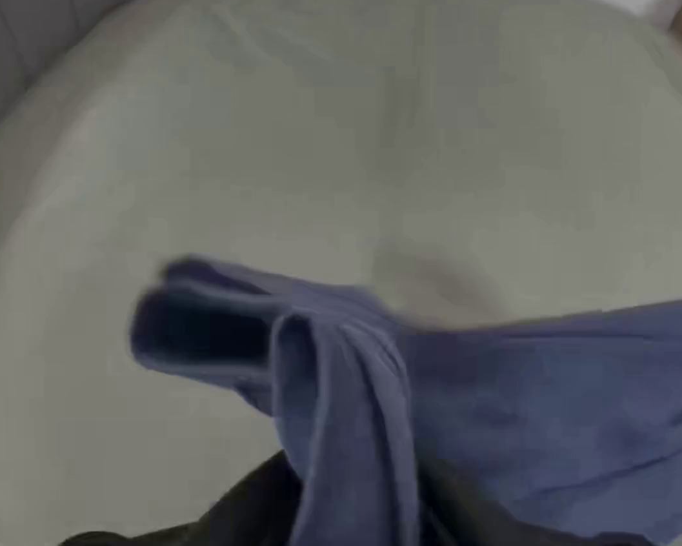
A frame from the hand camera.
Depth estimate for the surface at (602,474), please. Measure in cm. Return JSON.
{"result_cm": 14.0}
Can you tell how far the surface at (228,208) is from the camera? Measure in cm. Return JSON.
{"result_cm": 25.3}
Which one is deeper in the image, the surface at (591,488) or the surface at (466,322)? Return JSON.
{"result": "surface at (466,322)"}
